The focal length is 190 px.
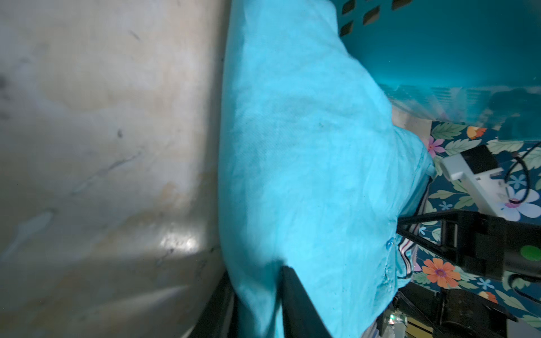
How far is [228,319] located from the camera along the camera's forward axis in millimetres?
71

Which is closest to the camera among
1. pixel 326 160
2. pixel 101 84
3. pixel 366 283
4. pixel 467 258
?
pixel 101 84

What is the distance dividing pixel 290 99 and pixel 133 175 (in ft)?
0.216

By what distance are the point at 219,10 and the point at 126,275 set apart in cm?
9.4

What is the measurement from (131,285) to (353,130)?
0.128 m

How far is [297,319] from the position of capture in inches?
2.48

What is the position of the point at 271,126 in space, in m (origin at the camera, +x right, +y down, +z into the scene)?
(0.003, -0.017, 0.079)

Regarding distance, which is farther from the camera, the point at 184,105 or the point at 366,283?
the point at 366,283

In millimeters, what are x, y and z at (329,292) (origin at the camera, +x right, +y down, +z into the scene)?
(43, 76, 124)

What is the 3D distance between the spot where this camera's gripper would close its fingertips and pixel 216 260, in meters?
0.026

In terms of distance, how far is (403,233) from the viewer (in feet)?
0.864

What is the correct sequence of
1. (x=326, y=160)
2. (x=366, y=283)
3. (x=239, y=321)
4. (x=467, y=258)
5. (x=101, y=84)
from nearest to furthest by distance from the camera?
(x=101, y=84)
(x=239, y=321)
(x=326, y=160)
(x=366, y=283)
(x=467, y=258)

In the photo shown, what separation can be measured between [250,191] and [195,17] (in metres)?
0.061

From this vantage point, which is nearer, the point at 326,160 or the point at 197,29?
the point at 197,29

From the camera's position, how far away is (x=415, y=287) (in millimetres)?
395

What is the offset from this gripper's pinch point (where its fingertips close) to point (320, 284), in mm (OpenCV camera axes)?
(34, 15, 19)

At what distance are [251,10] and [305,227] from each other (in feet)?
0.301

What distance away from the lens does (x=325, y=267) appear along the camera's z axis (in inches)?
4.57

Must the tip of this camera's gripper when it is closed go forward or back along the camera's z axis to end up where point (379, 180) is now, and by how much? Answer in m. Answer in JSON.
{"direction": "forward", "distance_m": 0.067}

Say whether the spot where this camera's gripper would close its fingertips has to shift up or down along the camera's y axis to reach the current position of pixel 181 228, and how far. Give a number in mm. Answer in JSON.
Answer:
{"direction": "up", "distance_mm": 29}

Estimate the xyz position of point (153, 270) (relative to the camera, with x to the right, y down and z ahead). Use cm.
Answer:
(-4.0, 3.5, 6.9)

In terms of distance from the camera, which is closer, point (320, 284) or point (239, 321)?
point (239, 321)

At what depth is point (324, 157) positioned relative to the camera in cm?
10.1

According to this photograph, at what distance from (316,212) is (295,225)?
0.018 meters

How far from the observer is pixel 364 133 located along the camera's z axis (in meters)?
0.126

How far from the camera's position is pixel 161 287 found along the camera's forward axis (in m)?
0.072

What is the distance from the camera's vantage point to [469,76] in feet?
0.312
